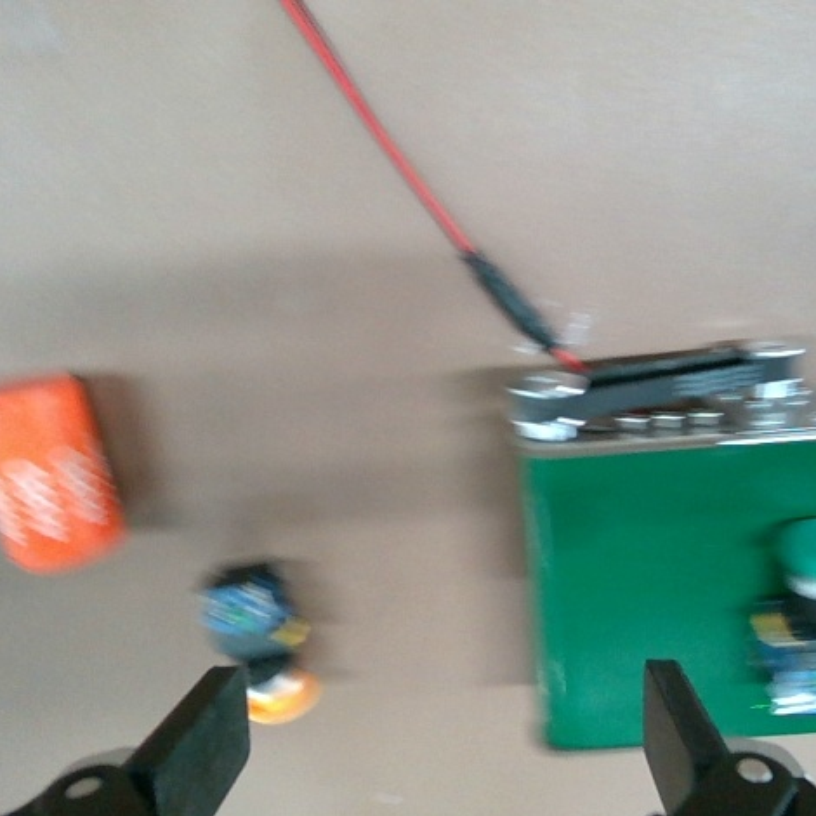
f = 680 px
Would taping a card over the left half of the image leave the orange cylinder located at x=28, y=433 mostly uncovered? no
Which side of the image has the orange cylinder located at x=28, y=433 in it, right or left? left
